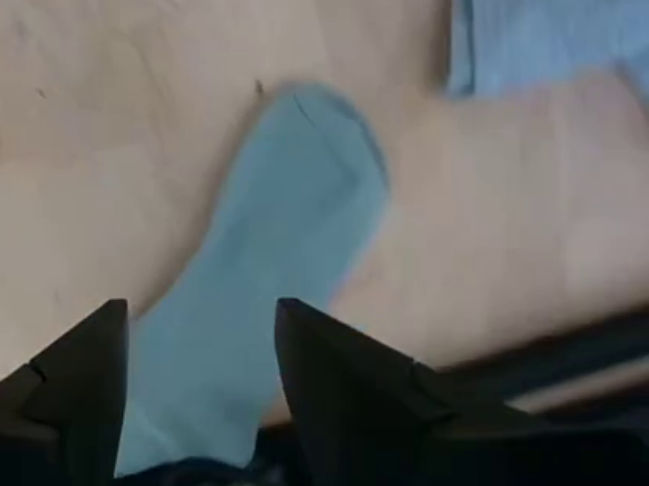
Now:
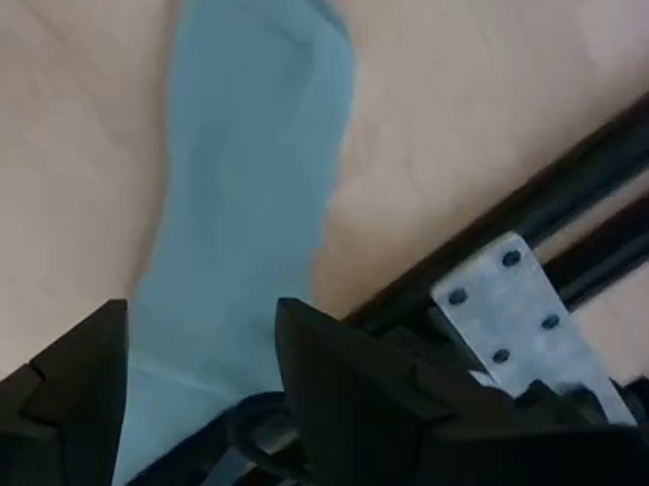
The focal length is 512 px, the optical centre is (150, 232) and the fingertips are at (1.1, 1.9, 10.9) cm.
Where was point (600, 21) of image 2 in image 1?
[586, 241]
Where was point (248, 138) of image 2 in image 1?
[279, 232]
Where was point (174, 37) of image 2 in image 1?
[252, 130]
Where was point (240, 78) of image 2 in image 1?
[291, 181]
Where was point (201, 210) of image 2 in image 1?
[217, 279]
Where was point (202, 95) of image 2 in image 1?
[256, 184]
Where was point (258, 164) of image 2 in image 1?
[278, 258]
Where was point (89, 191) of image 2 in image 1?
[127, 229]
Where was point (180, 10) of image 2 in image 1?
[265, 110]
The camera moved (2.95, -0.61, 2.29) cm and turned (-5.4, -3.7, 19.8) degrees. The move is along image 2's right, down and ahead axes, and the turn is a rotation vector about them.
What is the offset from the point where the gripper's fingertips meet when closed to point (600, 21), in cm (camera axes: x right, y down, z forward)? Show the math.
Match in image 1: (586, 241)
Lens distortion: small, but the point shifts too little to triangulate reliably
Depth ≈ 23.7 cm
Right of the camera ≈ 21.2 cm
Down from the camera ≈ -10.0 cm
From the fingertips = (right, down, depth) − fingertips = (21.2, -10.0, 23.7) − (1.1, 1.9, 10.9) = (20.1, -11.9, 12.8) cm
Between the fingers? no
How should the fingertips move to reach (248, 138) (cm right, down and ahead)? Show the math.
Match in image 1: (279, 232)
Lens distortion: small
Without the rotation = (279, 232) rotated by (5.4, 3.7, -19.8) degrees = (299, 133)
Shift in x = 299 − 248 = 51 px
Pixels from centre = 299 − 150 = 149 px
Depth = (focal length × move right − pixels from centre × move ahead) / shift = (512 × 2.95 − 149 × 2.29) / 51 = (1510.4 − 341.21) / 51 = 1169.19 / 51 = 22.9 cm
Right of the camera = (x − centre x) × depth / focal length = (248 − 150) × 22.9 / 512 = 4.4 cm
Down from the camera = (y − centre y) × depth / focal length = (138 − 232) × 22.9 / 512 = -4.2 cm
From the fingertips = (right, down, depth) − fingertips = (4.4, -4.2, 22.9) − (1.1, 1.9, 10.9) = (3.3, -6.1, 12.0) cm
Between the fingers? no
